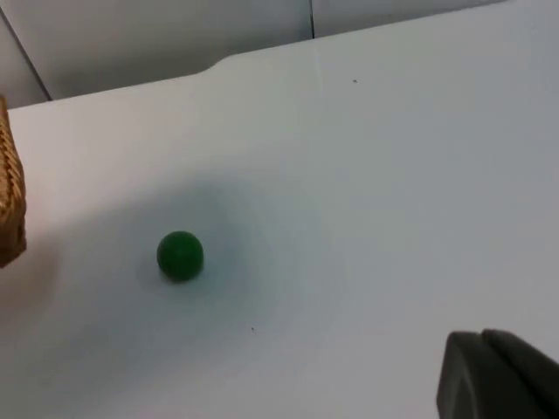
Query: Measure how far the surface at (40, 91) and the surface at (95, 155) are from each other. Reply in plain English.
Result: Around 22.3cm.
Query: How far does the camera sit from the surface at (40, 91)? Reply in plain English.
Result: I'd estimate 78.6cm.
Query: The surface at (281, 56) — depth? Reply in plain English.
Result: 73.1cm or so.
